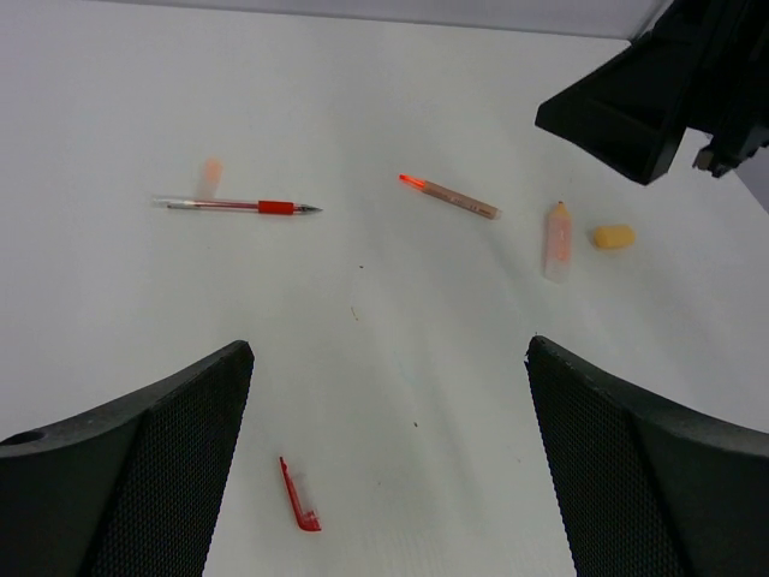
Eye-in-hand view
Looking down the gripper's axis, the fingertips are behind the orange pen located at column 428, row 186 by 0.29 meters.
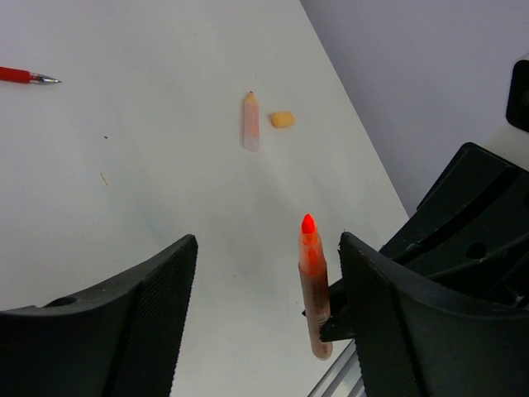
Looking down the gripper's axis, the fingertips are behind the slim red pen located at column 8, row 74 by 0.18 meters.
